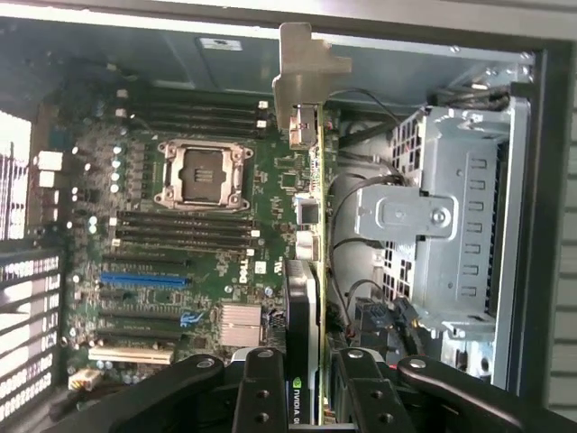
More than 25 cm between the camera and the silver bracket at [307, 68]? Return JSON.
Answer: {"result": false}
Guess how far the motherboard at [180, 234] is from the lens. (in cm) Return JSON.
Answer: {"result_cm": 38.1}
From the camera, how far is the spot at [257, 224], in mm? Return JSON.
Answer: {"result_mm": 382}
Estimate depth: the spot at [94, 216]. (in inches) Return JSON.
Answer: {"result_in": 14.7}
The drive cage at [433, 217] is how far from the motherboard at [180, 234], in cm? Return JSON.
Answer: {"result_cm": 25.3}
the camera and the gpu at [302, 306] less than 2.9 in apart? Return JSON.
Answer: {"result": false}
